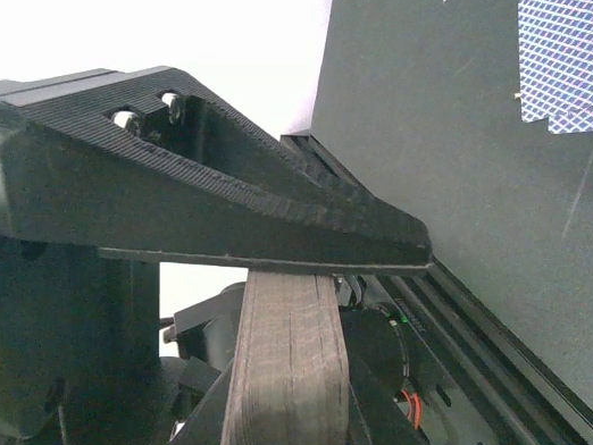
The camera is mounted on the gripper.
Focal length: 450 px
In this photo, of point 520,51 and point 305,22, the one closer to the camera is point 520,51.
Seen from the camera, point 300,292 lies at a depth of 8.9 cm.
Between point 372,70 and point 252,162, the lens is nearest to point 252,162.
Point 245,363 has a depth from the camera of 7.4 cm.
The camera is separated from point 73,58 by 43.4 cm.
